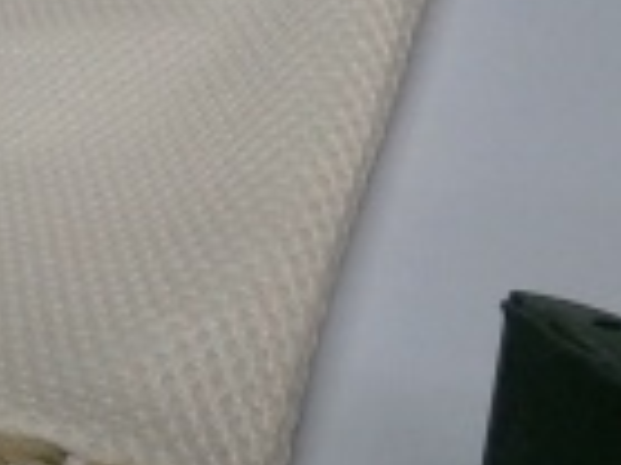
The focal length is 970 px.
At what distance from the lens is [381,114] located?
21.4 cm

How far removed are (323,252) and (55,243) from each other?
5.9 centimetres

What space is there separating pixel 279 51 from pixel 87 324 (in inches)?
3.23

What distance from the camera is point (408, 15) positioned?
0.23m

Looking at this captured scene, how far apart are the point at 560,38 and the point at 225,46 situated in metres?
0.07

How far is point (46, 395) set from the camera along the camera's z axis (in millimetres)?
175

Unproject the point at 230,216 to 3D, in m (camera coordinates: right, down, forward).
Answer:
(-0.017, -0.003, 0.199)

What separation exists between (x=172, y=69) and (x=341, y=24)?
0.04 metres

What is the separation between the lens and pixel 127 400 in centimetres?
17.2

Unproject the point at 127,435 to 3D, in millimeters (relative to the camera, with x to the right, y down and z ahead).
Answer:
(-32, 36, 167)

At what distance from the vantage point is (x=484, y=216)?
0.20 meters

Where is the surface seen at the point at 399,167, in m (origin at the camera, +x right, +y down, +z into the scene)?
(0.017, -0.013, 0.208)

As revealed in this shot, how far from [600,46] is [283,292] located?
8.6 centimetres

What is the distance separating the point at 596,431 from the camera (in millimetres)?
89

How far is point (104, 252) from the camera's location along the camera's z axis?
0.20 m

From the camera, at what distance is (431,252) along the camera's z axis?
19.3 centimetres

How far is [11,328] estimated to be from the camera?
189 millimetres
